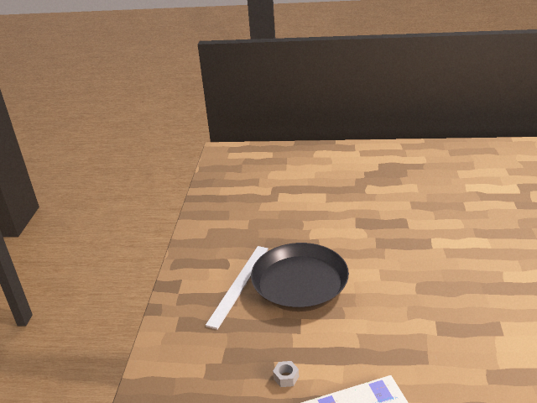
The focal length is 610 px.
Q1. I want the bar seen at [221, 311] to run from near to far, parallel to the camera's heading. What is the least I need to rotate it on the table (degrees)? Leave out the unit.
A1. 25

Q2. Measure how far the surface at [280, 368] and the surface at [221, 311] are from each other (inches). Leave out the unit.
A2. 5

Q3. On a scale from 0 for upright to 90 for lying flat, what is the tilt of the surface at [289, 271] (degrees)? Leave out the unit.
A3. 90

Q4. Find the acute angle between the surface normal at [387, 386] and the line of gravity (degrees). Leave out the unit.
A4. 0

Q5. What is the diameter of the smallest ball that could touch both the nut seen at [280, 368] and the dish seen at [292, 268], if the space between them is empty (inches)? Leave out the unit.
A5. 3

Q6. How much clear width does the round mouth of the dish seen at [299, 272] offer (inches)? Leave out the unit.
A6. 5

